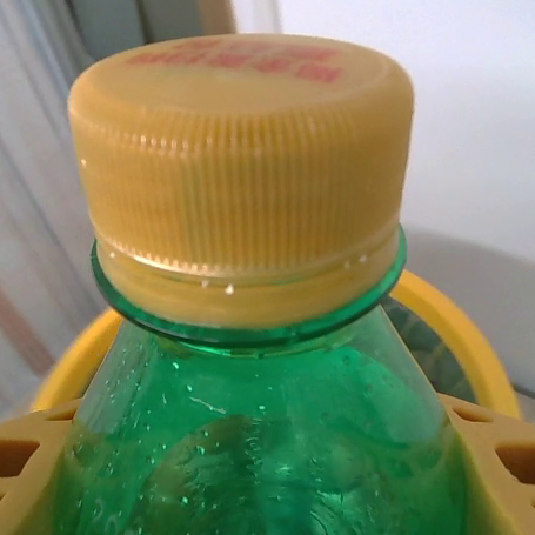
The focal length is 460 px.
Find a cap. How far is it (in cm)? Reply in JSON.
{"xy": [242, 158], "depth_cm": 5.0}
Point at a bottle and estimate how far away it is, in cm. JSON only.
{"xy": [259, 402], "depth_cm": 6.1}
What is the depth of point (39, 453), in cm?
6.8
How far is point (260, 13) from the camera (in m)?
0.484
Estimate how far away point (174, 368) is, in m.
0.063
